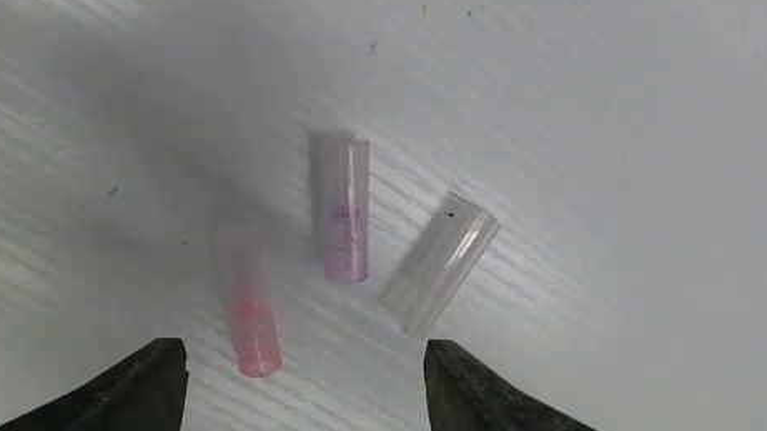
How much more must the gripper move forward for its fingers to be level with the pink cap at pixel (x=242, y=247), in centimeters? 3.7 centimeters
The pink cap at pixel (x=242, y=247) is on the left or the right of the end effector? left
